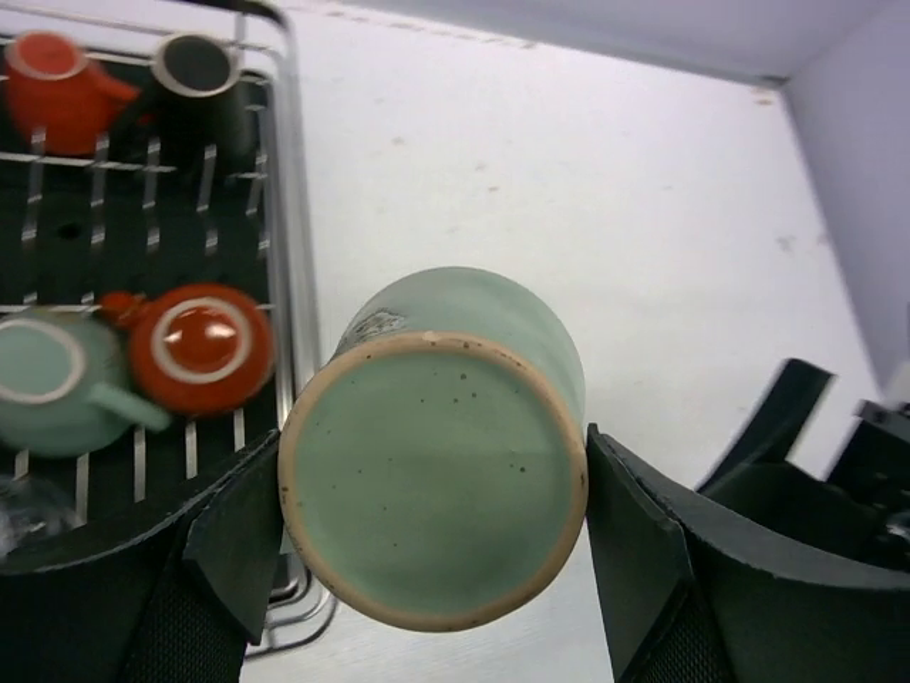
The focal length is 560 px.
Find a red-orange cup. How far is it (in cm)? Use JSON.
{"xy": [206, 342], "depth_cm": 31.9}
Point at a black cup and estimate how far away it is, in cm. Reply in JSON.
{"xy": [199, 69], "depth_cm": 34.6}
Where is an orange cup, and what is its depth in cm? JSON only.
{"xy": [54, 86], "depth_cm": 34.0}
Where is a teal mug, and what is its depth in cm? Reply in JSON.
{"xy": [43, 373], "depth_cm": 28.3}
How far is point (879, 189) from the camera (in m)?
0.764
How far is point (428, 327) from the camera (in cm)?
12.3
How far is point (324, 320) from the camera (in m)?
0.469
